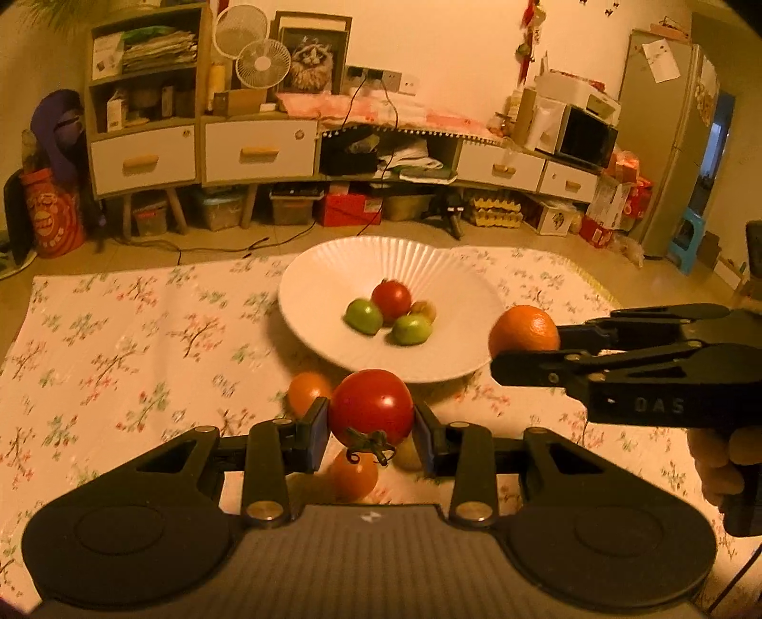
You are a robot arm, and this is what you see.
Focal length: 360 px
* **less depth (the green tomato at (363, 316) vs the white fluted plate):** the green tomato
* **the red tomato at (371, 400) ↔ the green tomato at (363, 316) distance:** 185 millimetres
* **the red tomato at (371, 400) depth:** 133 millimetres
